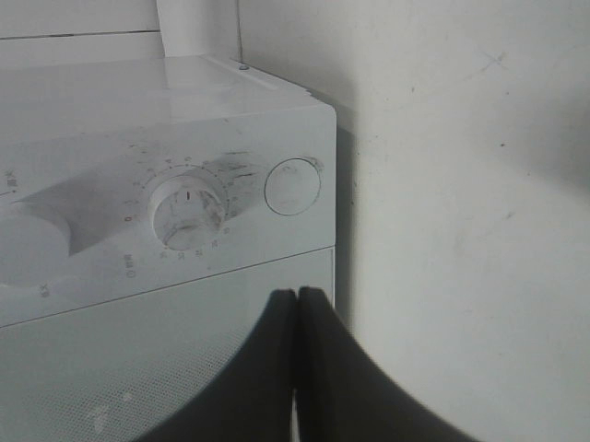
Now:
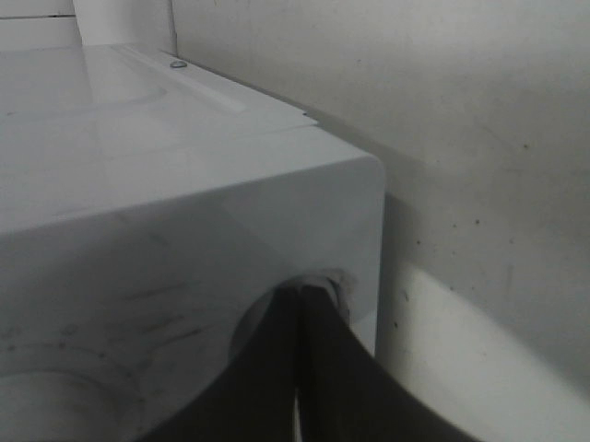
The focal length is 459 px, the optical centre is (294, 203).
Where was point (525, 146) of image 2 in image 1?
[387, 99]
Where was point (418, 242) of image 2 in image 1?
[359, 153]
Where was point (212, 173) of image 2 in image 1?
[259, 109]
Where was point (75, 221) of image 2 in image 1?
[210, 120]
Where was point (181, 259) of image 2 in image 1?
[246, 141]
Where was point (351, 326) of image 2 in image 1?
[322, 190]
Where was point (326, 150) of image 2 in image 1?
[310, 103]
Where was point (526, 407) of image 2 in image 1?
[395, 219]
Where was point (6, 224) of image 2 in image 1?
[189, 119]
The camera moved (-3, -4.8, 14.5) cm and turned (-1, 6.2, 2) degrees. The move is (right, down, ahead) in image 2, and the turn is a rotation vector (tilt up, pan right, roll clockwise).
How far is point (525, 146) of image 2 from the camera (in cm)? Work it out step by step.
Match in image 1: (387, 99)
Lens distortion: small
Corrected for the turn = (387, 99) rotated by (1, -6.2, -2) degrees = (333, 90)
Disparity in x = 333 - 525 = -192 px
Pixels from centre = 333 - 294 = 39 px
Depth = (focal length * move right - pixels from centre * move ahead) / disparity = (459 * (-3) - 39 * 14.5) / (-192) = (-1377 - 565.5) / (-192) = -1942.5 / (-192) = 10.1 cm
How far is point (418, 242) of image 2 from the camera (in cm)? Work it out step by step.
Match in image 1: (359, 153)
Lens distortion: small
Corrected for the turn = (359, 153) rotated by (1, -6.2, -2) degrees = (307, 144)
Disparity in x = 307 - 418 = -111 px
Pixels from centre = 307 - 294 = 13 px
Depth = (focal length * move right - pixels from centre * move ahead) / disparity = (459 * (-3) - 13 * 14.5) / (-111) = (-1377 - 188.5) / (-111) = -1565.5 / (-111) = 14.1 cm
